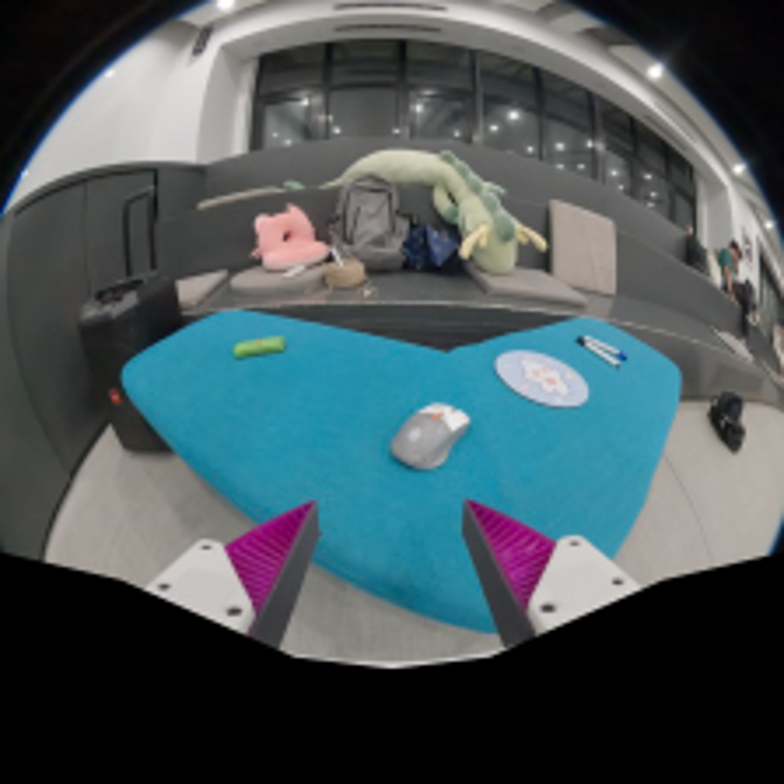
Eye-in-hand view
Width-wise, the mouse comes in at 62 millimeters.
